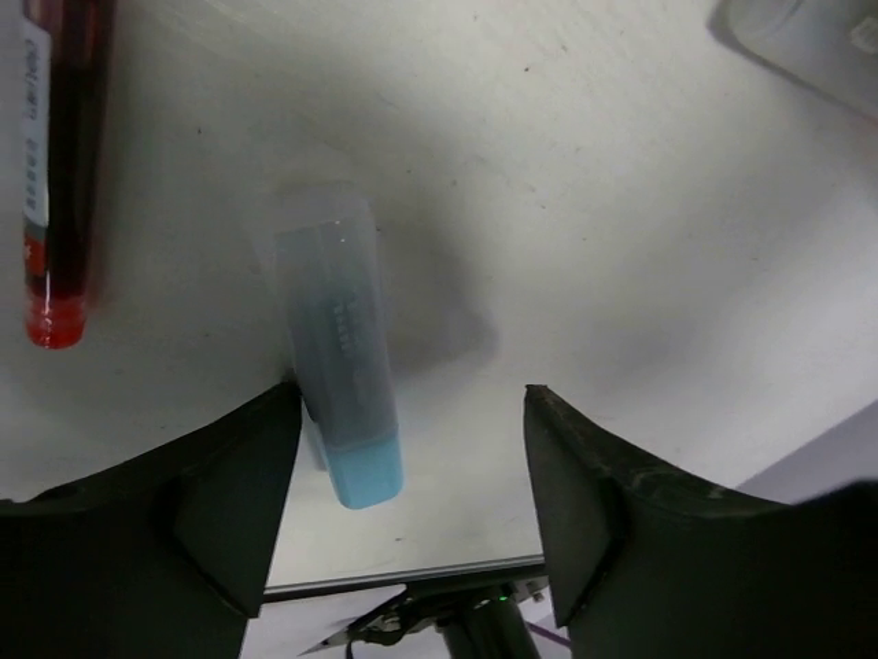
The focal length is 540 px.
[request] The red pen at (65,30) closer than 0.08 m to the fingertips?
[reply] No
